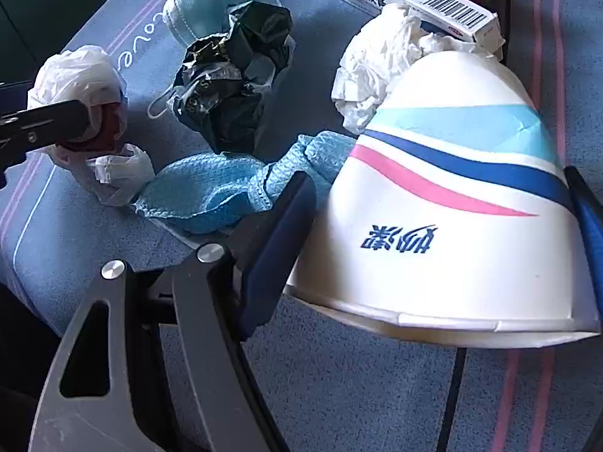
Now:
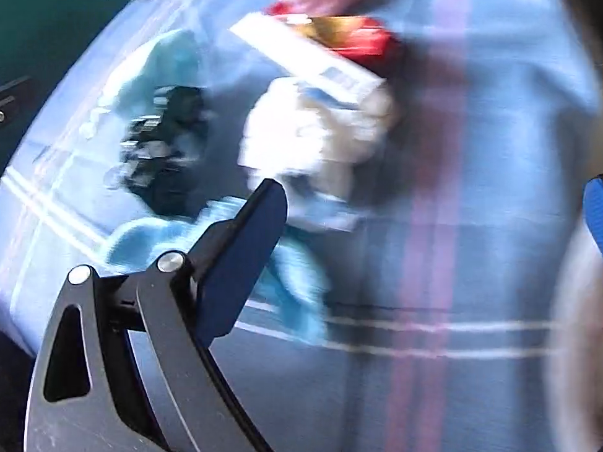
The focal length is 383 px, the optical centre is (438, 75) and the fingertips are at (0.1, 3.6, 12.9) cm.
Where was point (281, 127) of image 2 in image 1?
[385, 57]
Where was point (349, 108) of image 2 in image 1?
[460, 40]
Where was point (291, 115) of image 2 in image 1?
[399, 42]
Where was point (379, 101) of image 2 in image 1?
[496, 39]
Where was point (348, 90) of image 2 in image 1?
[460, 21]
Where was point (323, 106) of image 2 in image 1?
[434, 34]
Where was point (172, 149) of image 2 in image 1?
[242, 74]
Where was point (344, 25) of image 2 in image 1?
out of view
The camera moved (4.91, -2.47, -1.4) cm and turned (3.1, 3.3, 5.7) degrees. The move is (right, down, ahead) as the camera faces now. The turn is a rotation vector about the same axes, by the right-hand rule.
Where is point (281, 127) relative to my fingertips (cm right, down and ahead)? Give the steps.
Match in image 1: (385, 57)
Lens distortion: too large to triangulate
Estimated depth ≈ 18.0 cm
Right of the camera ≈ -7.9 cm
Down from the camera ≈ 2.7 cm
Offset = (right, down, depth) - fingertips = (-7.9, 2.7, 18.0) - (0.1, 3.6, 12.9) = (-8.0, -0.9, 5.1) cm
If I closed now, would that point be between the fingertips? no
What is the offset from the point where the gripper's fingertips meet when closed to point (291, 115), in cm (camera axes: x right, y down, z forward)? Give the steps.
Match in image 1: (399, 42)
Lens distortion: too large to triangulate
Estimated depth ≈ 18.1 cm
Right of the camera ≈ -7.4 cm
Down from the camera ≈ 2.0 cm
Offset = (right, down, depth) - fingertips = (-7.4, 2.0, 18.1) - (0.1, 3.6, 12.9) = (-7.5, -1.6, 5.2) cm
If I closed now, would that point be between the fingertips? no
